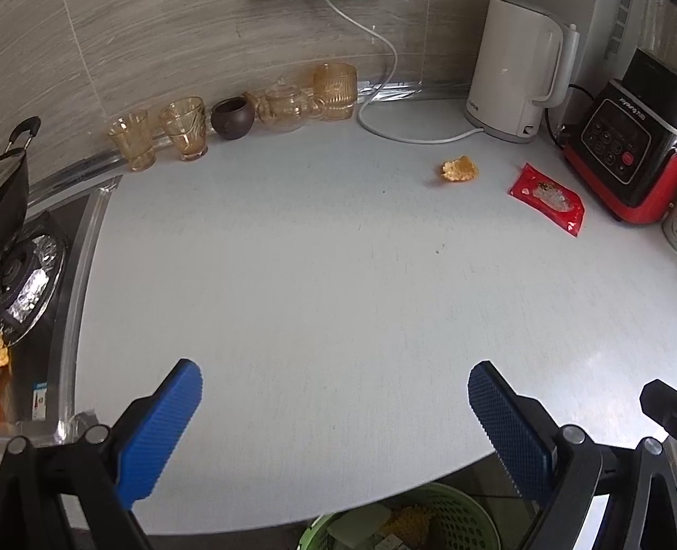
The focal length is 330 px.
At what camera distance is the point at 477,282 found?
330mm

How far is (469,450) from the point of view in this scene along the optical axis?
0.234 m

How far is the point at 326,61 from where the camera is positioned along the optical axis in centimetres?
48.9

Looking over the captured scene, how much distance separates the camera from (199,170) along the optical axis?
0.456 m

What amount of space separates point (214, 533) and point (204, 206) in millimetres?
380

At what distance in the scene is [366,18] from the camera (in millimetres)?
436

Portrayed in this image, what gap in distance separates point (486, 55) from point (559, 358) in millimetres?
476

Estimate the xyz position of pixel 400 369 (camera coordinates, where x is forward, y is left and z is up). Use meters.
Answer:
(0.280, -0.054, -0.083)

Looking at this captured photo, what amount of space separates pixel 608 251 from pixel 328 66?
517 millimetres

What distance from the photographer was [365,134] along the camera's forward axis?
1.631 feet

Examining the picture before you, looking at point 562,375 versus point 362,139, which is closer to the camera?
point 562,375

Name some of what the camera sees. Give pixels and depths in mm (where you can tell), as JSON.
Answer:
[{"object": "red-and-black blender", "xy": [646, 141]}, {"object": "white countertop", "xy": [340, 276], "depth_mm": 338}, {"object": "stove", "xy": [27, 270]}]

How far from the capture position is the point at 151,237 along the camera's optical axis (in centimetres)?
38.1

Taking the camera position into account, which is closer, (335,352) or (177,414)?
(177,414)

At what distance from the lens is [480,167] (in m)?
0.447

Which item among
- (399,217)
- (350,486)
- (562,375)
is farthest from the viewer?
(399,217)

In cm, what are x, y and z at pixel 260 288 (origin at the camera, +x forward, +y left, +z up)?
(33.3, 8.0, -1.3)

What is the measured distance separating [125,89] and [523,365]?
67.9cm
